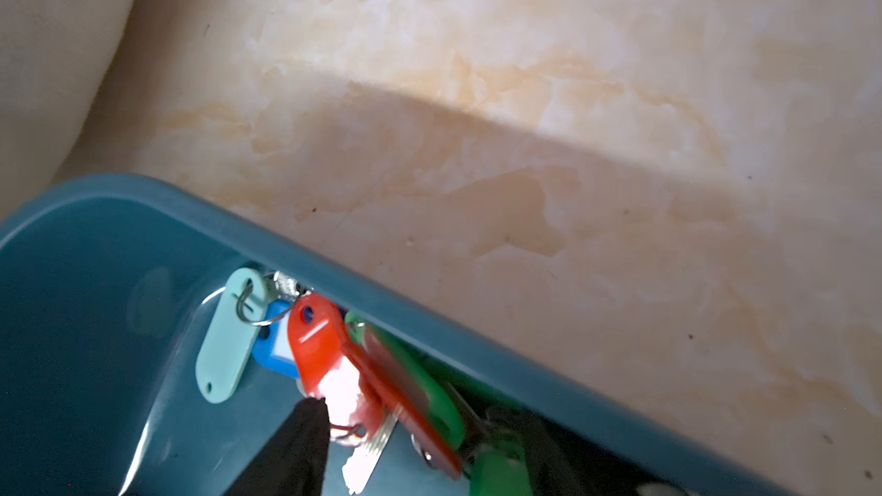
Wrist image vertical direction from the tool axis for the bare silver key at (364,458): Down.
side offset from the gripper to the red-tagged key at (329,375): 3 cm left.
the bare silver key at (364,458) depth along approach from the gripper tips: 1 cm.
